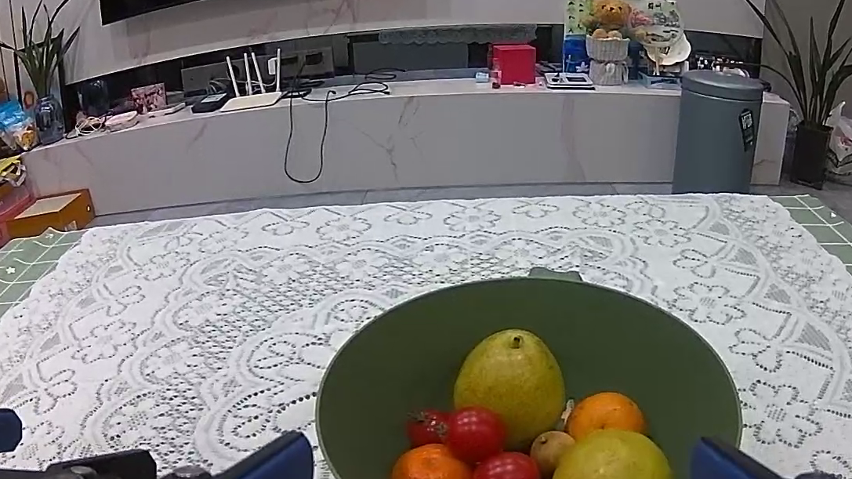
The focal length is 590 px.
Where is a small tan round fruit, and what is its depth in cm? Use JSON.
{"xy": [549, 445], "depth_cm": 29.4}
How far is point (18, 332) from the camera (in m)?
0.44
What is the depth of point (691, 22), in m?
1.85
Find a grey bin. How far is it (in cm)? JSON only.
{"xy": [719, 110], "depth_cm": 152.8}
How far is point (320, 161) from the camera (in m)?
1.77
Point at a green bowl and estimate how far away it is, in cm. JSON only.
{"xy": [610, 339], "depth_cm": 33.9}
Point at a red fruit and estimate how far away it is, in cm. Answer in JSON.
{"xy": [475, 431], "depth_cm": 28.2}
